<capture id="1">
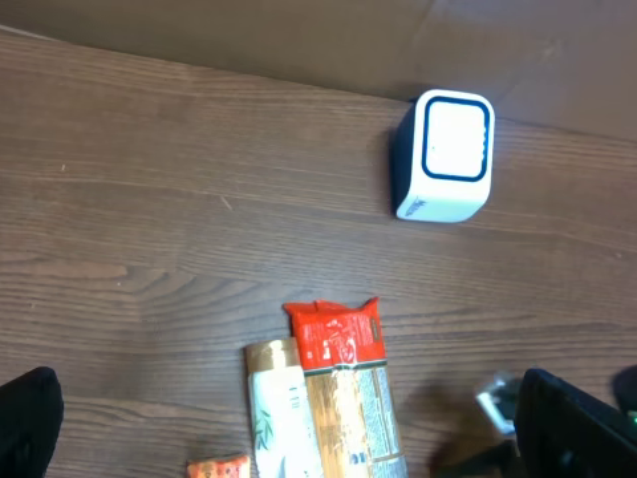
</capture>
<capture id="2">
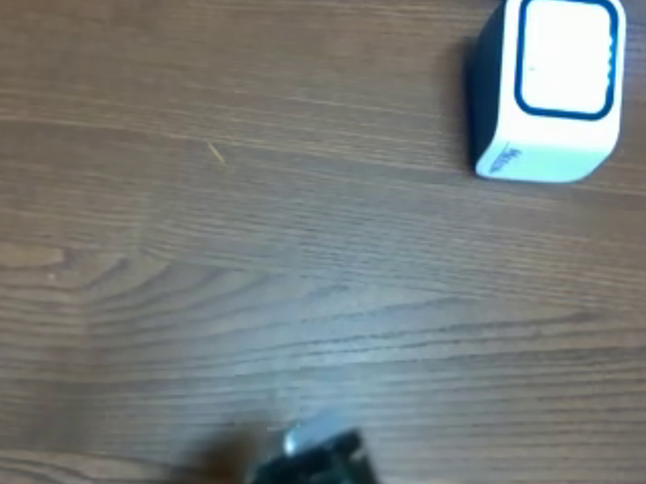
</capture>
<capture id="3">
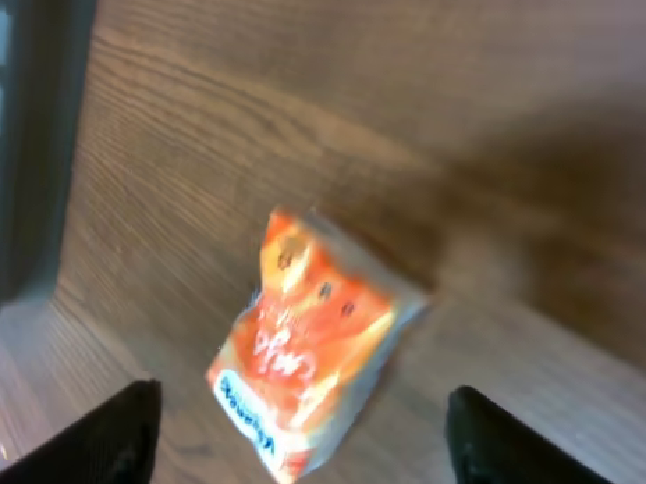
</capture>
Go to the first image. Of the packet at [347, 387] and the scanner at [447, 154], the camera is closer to the packet.
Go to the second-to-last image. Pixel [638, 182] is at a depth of 521 millimeters.
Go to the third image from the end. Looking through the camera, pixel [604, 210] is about 581 millimeters away.
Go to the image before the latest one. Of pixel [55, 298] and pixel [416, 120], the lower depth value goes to pixel [55, 298].
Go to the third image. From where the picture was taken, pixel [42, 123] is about 260 millimeters away.
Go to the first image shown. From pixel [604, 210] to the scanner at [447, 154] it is 269 millimeters.
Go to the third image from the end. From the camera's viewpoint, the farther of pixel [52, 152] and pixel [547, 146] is pixel [547, 146].
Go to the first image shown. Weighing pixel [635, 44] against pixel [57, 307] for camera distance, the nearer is pixel [57, 307].
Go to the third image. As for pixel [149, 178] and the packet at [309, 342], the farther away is pixel [149, 178].
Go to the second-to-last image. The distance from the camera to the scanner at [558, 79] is 444 millimeters.
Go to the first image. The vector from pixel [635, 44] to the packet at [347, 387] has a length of 457 millimeters.
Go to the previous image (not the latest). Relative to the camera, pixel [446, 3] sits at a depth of 534 millimeters.
